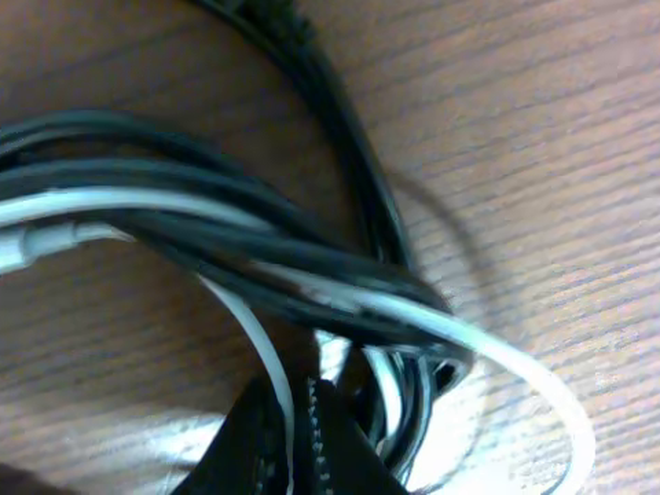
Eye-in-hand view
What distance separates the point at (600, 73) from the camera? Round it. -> 9 centimetres
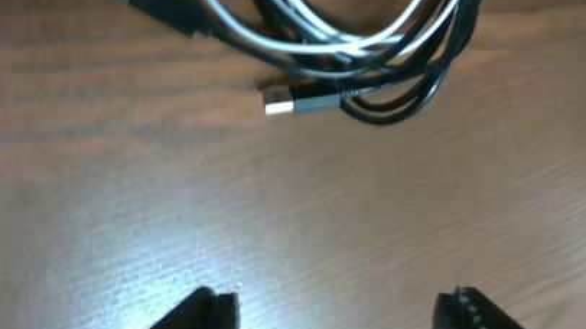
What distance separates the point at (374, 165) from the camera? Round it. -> 25 centimetres
